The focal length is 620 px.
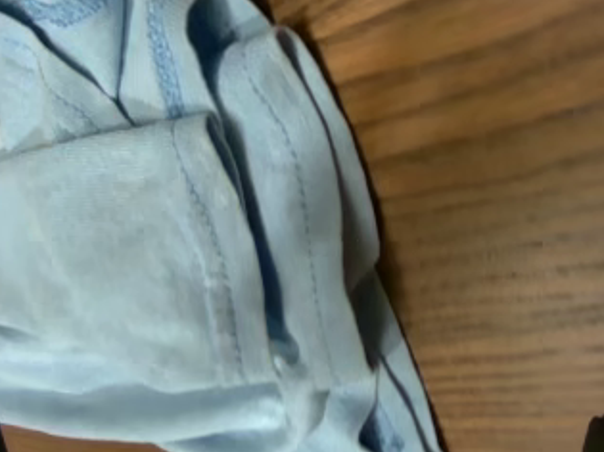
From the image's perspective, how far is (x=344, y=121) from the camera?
13.4cm

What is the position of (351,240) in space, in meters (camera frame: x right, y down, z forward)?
(0.012, 0.003, 0.148)

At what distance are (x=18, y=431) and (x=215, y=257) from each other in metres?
0.254

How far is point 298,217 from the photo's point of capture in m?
0.148

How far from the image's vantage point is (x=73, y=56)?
16.1cm

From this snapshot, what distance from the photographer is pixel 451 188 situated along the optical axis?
13.1 cm

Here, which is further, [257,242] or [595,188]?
[257,242]

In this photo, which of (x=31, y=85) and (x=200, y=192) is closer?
(x=200, y=192)

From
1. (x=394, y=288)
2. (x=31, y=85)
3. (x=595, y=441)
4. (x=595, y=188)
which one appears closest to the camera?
(x=595, y=441)

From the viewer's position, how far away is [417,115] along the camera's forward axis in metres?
0.126

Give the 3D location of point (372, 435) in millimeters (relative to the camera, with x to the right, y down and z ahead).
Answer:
(20, 60, 180)

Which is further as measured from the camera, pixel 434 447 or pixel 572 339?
pixel 434 447

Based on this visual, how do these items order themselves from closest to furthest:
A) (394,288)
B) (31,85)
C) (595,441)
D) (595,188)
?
(595,441), (595,188), (394,288), (31,85)

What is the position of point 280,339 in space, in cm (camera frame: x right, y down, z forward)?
(-0.6, 3.1, 16.9)

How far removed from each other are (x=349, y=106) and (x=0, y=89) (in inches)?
4.52

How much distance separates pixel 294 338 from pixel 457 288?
4.6 cm

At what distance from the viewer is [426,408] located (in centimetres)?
16.7

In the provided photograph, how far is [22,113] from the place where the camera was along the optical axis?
183 millimetres

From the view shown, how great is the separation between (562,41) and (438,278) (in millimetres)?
60

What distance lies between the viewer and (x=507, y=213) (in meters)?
0.127

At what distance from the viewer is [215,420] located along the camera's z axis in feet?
0.672

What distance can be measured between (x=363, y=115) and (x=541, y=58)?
3.8 centimetres

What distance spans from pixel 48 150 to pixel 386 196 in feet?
0.333
